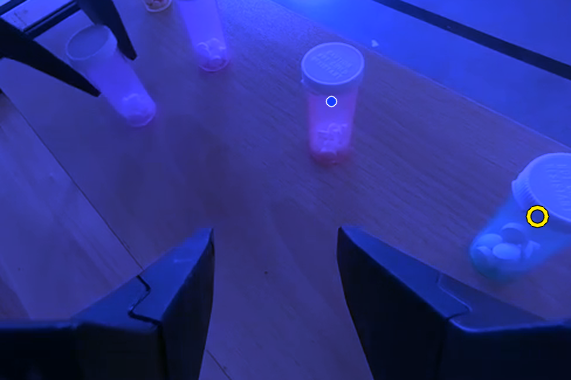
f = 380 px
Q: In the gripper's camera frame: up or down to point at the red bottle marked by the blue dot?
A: up
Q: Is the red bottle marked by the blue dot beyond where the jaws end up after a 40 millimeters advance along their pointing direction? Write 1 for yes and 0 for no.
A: 1
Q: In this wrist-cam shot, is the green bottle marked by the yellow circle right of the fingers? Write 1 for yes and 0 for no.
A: 1
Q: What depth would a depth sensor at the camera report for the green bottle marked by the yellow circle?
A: about 118 millimeters
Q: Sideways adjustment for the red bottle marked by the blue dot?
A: 27 millimeters right
